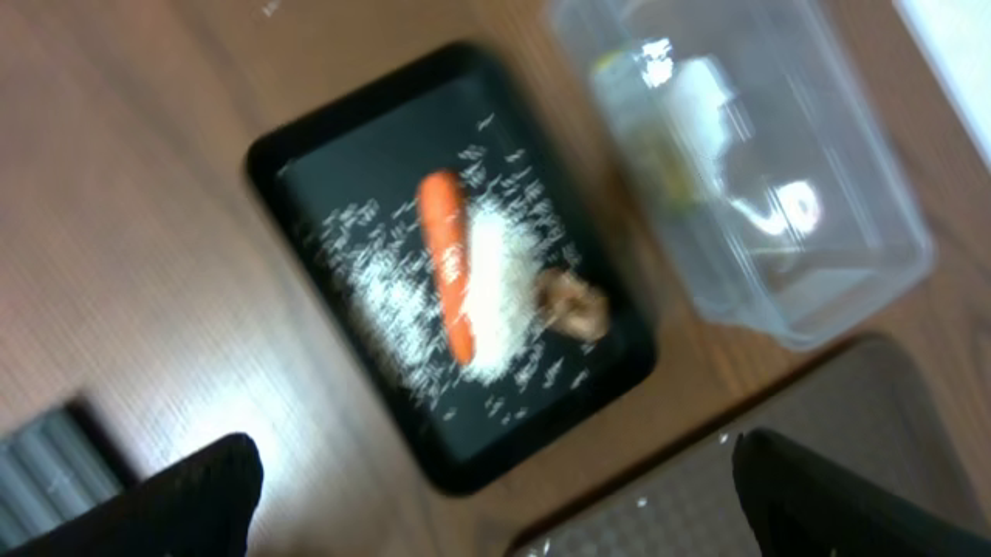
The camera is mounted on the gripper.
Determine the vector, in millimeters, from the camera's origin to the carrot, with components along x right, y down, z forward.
(-42, -58, 350)
